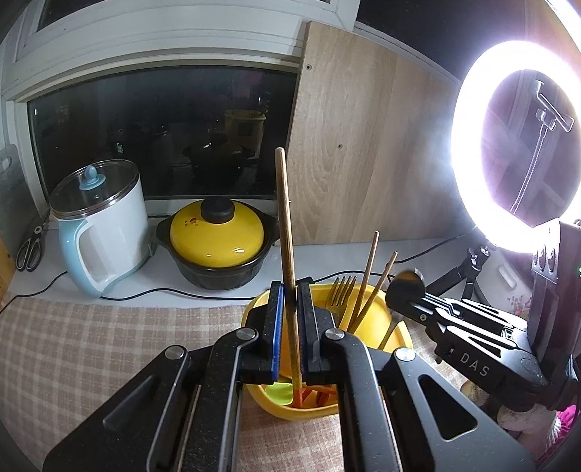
Q: Which one is deeper in the image, the spot at pixel x=208, y=111 or the spot at pixel x=100, y=173?
A: The spot at pixel x=208, y=111 is further.
Q: Please report the distance between the lens and the spot at pixel x=306, y=211. Round it.
A: About 0.42 meters.
Q: Is the spot at pixel x=308, y=70 nearer to the camera than the spot at pixel x=389, y=90, or the other way round?
A: Looks like the spot at pixel x=308, y=70.
